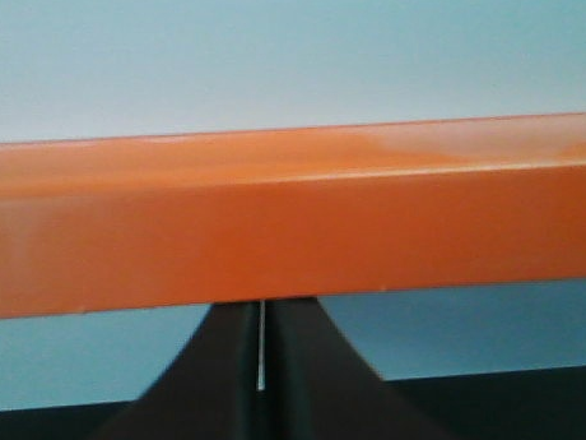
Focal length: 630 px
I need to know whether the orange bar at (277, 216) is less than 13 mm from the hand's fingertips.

No.

